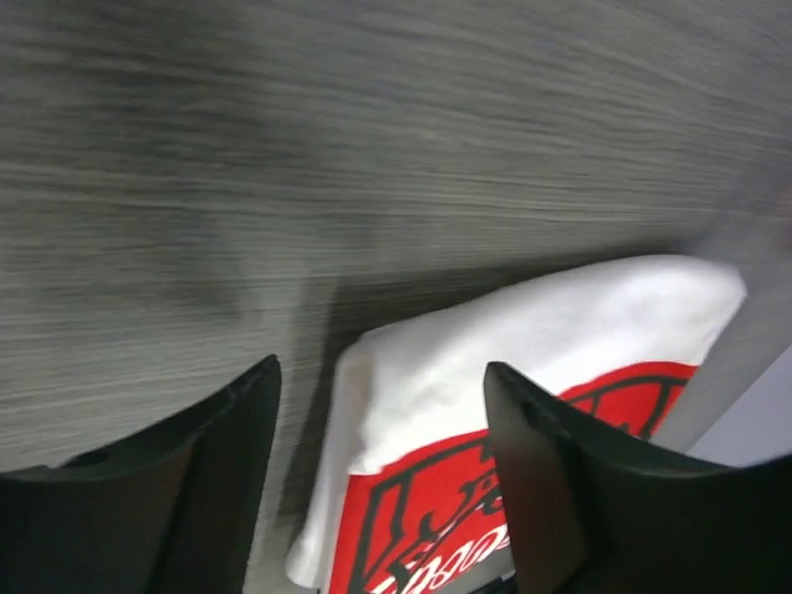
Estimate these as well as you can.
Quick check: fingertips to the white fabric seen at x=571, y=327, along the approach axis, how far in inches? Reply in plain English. The white fabric seen at x=571, y=327 is 1.8 in ahead.
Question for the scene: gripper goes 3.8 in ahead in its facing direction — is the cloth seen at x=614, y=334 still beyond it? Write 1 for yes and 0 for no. 0
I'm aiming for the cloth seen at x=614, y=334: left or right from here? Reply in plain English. It's right for the cloth seen at x=614, y=334.
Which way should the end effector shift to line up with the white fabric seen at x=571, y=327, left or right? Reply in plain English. I'd say right.
